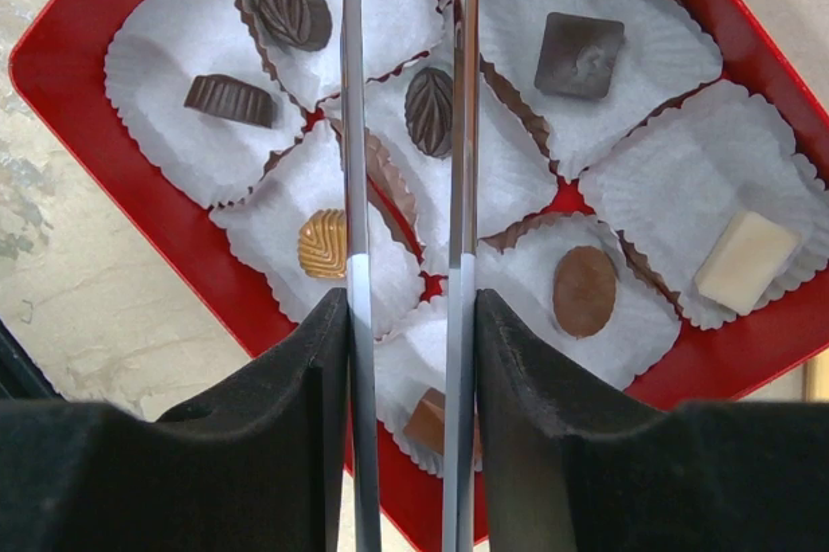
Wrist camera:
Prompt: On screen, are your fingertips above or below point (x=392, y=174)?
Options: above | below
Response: below

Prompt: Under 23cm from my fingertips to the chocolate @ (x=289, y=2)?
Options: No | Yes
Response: Yes

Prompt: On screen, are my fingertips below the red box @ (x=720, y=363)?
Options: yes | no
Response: no

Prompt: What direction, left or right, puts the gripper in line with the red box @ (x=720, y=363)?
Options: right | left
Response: right

